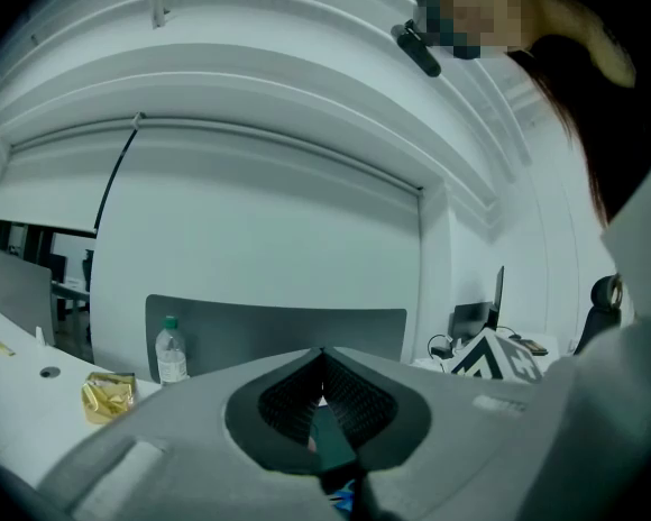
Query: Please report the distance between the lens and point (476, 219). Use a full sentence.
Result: Seen from the camera, point (476, 219) lies at a depth of 119.9 cm.
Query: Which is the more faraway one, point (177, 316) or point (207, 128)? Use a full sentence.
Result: Between point (177, 316) and point (207, 128), the object deeper in the scene is point (207, 128).
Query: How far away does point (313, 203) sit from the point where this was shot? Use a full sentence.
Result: Judging by eye, point (313, 203) is 79.9 cm from the camera.
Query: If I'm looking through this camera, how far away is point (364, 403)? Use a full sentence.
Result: Measured from the camera, point (364, 403) is 6.7 cm away.
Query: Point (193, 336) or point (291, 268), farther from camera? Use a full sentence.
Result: Between point (193, 336) and point (291, 268), the greater distance from the camera belongs to point (291, 268).
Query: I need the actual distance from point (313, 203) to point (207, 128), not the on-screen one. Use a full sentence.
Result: The direct distance between point (313, 203) and point (207, 128) works out to 67.4 cm.
